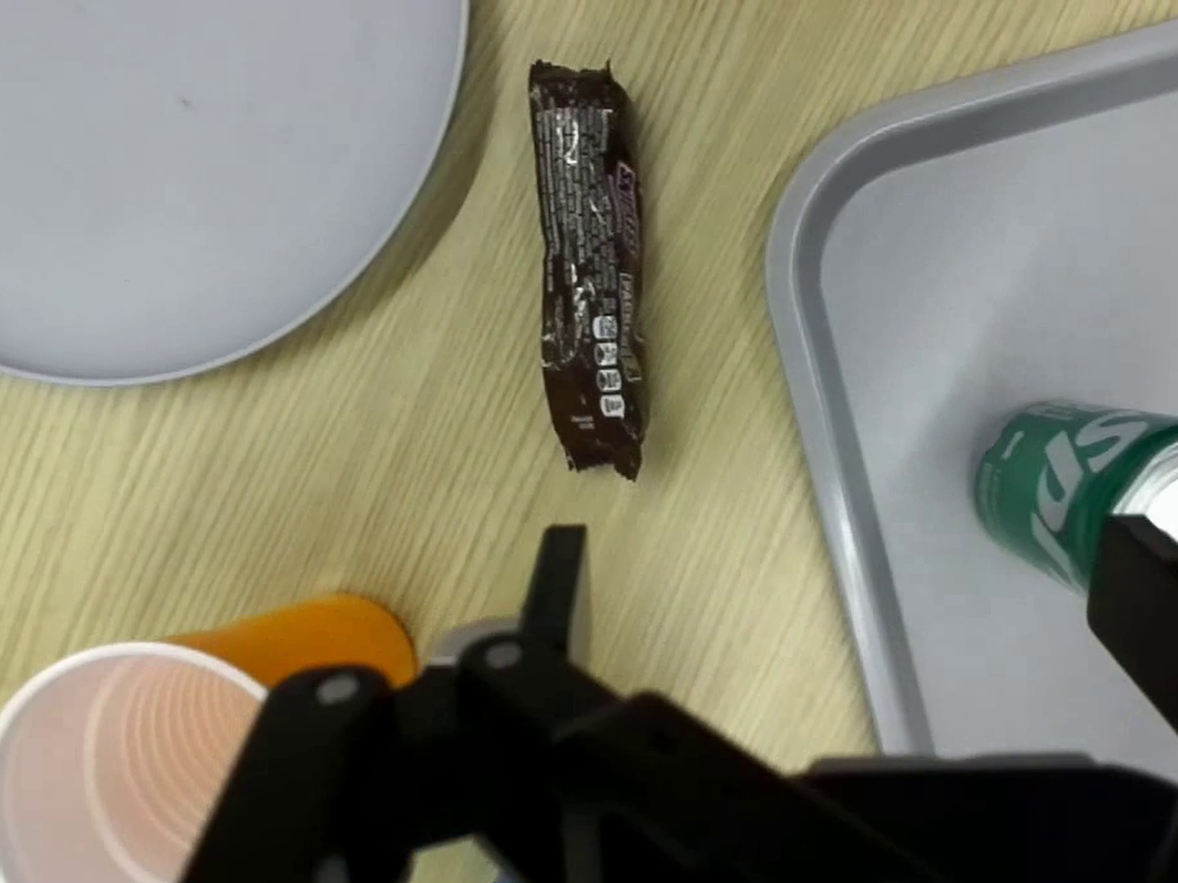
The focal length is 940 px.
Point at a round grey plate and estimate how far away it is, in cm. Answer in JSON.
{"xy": [133, 181], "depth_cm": 33.3}
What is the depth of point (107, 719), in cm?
26.3
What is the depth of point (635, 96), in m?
0.326
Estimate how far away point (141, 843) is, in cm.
26.6
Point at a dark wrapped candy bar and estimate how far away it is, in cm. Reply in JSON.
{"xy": [592, 274], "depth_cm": 30.2}
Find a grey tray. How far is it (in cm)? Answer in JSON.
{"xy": [991, 258], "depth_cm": 32.7}
